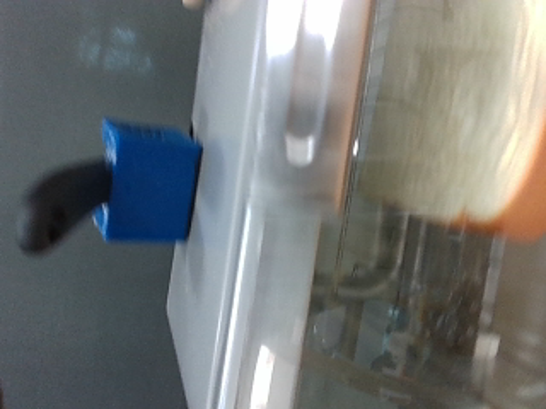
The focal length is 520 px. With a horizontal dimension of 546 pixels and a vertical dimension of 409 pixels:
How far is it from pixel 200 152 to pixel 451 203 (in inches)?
4.56

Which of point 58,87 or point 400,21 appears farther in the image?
point 58,87

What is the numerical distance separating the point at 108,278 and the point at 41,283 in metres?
0.062

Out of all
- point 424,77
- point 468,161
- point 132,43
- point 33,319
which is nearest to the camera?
point 468,161

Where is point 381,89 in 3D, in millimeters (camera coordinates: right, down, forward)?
(53, -61, 278)

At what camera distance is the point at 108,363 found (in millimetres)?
567

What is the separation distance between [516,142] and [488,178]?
17 mm

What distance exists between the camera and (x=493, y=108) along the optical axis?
0.626 ft

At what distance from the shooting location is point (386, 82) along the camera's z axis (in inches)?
10.76

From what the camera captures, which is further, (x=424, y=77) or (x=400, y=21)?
(x=400, y=21)

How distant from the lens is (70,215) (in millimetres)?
186

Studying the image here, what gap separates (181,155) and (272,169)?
0.468 ft

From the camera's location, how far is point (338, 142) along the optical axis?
10.7 cm

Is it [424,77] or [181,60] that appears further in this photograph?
[181,60]

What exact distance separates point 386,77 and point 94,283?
38.6 centimetres

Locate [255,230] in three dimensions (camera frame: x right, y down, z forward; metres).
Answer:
(-0.008, 0.008, 0.158)

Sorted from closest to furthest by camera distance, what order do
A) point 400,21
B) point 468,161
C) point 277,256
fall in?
1. point 277,256
2. point 468,161
3. point 400,21

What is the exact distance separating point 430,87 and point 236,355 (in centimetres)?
14.6

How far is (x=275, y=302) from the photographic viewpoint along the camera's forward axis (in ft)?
0.519

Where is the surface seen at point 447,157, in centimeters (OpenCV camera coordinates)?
(6.8, -1.9, 21.4)

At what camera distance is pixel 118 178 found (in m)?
0.230

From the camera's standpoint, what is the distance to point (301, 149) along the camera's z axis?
106mm

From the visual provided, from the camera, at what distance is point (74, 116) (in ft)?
1.539
